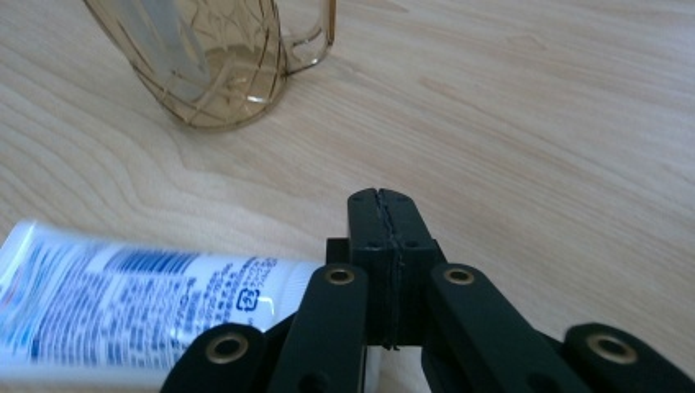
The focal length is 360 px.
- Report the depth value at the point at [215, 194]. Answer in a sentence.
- The distance between the lens and the point at [215, 194] is 16.1 cm.
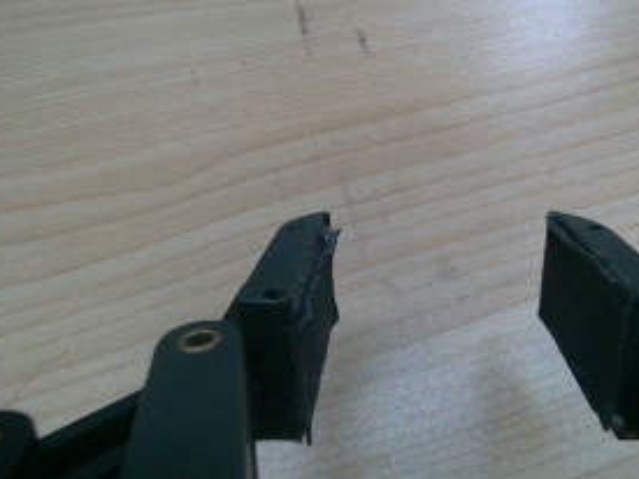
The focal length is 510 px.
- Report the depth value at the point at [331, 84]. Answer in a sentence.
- The distance between the lens and the point at [331, 84] is 18.1 cm.
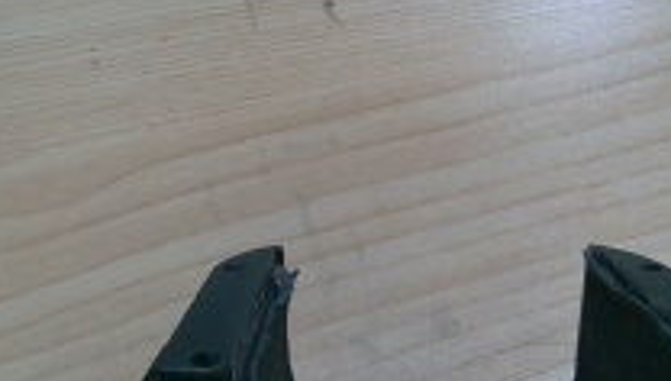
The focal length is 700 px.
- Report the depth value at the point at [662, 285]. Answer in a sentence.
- The distance between the lens and the point at [662, 285] is 8.4 cm.
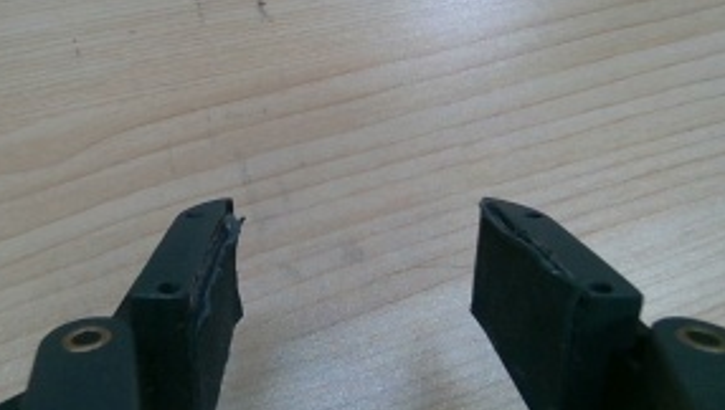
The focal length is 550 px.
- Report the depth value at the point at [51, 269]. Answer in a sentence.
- The distance between the lens and the point at [51, 269] is 13.2 cm.
